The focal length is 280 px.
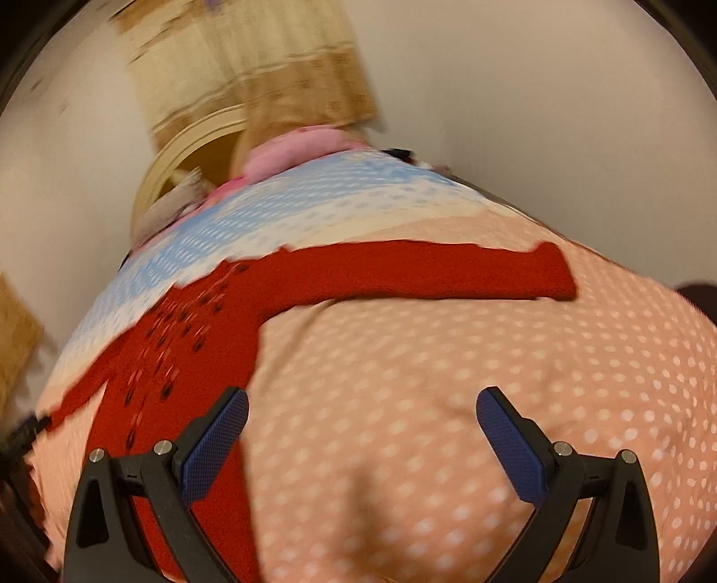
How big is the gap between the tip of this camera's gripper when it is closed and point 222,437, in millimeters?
70

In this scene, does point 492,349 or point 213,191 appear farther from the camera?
point 213,191

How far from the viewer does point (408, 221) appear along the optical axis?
1.405 feet

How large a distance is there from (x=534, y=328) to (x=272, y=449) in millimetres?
236

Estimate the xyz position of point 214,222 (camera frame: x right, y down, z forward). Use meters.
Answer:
(-0.519, -0.309, 0.848)

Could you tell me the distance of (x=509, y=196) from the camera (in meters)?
1.397

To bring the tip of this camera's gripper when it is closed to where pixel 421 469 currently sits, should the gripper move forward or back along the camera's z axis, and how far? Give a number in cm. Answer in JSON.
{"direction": "forward", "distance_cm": 2.3}

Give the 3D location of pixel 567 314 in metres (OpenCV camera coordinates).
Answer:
(0.185, 0.004, 0.200)

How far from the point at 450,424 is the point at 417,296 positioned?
140 mm

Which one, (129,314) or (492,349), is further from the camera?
(129,314)

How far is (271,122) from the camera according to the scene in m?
1.381

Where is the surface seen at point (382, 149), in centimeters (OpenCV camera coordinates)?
(14.6, -112.7, 171.5)

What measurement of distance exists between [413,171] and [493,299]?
52.2 centimetres

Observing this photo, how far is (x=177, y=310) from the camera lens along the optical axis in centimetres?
43.1

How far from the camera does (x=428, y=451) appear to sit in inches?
6.28

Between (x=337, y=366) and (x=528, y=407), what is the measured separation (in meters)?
0.157

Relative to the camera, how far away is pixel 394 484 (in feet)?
0.494

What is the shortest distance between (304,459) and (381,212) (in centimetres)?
41.6

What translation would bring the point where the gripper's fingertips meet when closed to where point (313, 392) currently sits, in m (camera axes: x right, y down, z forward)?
(-0.041, 0.032, 0.092)

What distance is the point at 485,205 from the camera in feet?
1.433

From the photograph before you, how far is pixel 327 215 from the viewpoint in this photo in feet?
1.748

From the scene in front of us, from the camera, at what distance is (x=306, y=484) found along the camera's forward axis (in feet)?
0.538

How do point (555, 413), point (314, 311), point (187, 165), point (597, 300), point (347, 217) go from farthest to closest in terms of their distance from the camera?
1. point (187, 165)
2. point (347, 217)
3. point (314, 311)
4. point (597, 300)
5. point (555, 413)

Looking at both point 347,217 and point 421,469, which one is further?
point 347,217

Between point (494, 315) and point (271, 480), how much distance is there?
0.231 metres

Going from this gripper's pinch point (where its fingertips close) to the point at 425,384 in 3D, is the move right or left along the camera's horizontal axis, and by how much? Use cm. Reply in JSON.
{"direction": "right", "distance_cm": 4.7}

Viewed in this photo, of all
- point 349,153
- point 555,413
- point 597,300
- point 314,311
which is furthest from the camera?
point 349,153
